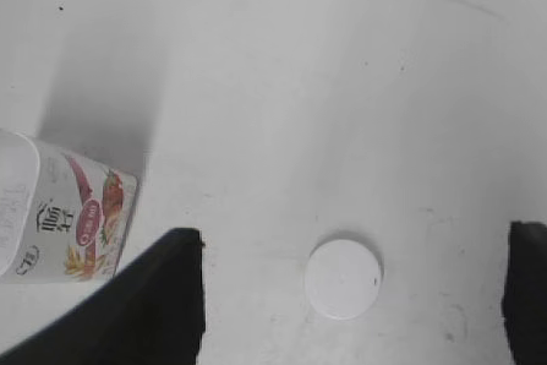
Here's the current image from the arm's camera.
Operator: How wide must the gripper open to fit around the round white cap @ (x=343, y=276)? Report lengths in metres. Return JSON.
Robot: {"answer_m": 0.039}
